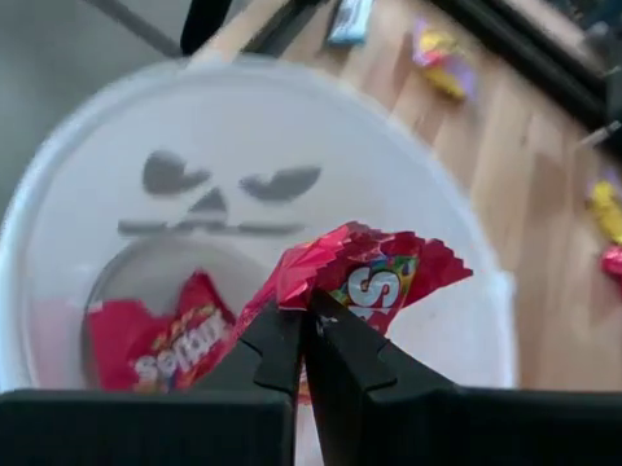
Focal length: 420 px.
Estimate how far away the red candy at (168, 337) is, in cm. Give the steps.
Actual span ≈ 6.4 cm
Edge pixels: (96, 361), (233, 316)
Span in the image = √((233 − 96)² + (361 − 316)²) = 144 px
Distance = focal length × actual span / span in the image = 420 × 6.4 / 144 = 18.7 cm
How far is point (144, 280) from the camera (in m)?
0.201
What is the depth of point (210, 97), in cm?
13.9
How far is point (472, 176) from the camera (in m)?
0.346
